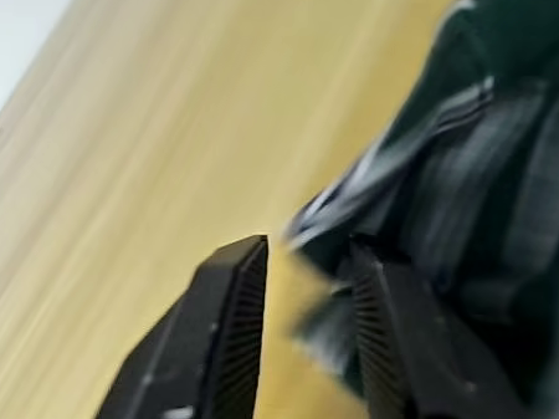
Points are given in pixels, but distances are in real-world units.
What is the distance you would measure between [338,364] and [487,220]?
48 millimetres

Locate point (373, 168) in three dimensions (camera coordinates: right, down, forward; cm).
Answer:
(2.3, -1.0, 9.1)

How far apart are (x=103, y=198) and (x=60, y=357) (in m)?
0.086

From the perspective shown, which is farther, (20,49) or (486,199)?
(20,49)

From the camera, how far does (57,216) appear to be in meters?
0.258

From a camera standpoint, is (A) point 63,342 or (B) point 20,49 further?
(B) point 20,49

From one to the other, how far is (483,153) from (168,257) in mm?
129

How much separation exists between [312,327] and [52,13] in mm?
551

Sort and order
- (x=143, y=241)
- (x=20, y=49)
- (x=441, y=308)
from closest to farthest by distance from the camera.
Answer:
(x=441, y=308) → (x=143, y=241) → (x=20, y=49)

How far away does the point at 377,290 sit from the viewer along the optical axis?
7.0 centimetres

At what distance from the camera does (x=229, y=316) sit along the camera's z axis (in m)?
0.064

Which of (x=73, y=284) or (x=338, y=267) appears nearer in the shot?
(x=338, y=267)

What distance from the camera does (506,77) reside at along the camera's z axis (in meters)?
0.089

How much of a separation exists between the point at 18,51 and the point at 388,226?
55.4 centimetres

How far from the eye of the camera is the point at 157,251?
172mm

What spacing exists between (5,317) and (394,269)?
26.1 centimetres

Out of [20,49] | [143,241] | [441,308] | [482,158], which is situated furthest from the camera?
[20,49]

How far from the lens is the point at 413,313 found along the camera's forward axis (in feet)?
0.204

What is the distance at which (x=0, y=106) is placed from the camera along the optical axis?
48.4 cm

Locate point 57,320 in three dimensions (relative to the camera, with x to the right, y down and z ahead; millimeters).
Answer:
(-114, 57, 203)

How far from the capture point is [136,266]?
178 mm

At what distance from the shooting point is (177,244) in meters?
0.165

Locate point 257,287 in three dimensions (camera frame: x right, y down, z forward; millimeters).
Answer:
(-5, 17, 81)
